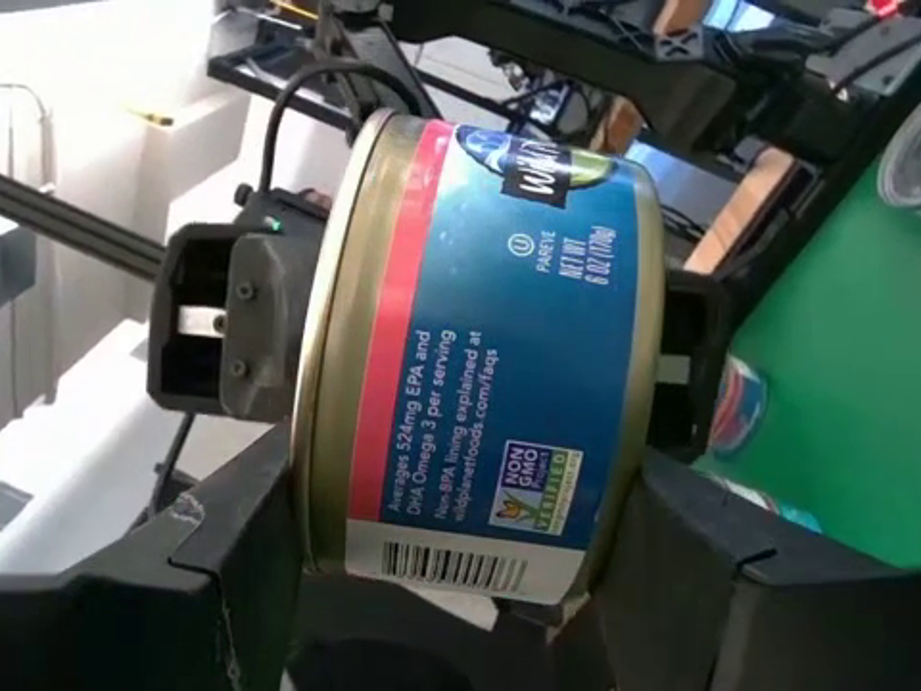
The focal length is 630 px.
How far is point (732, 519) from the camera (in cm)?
6.8
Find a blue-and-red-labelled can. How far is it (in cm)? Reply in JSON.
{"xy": [482, 338], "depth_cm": 7.5}
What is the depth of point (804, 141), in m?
0.471
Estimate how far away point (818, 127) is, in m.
0.464
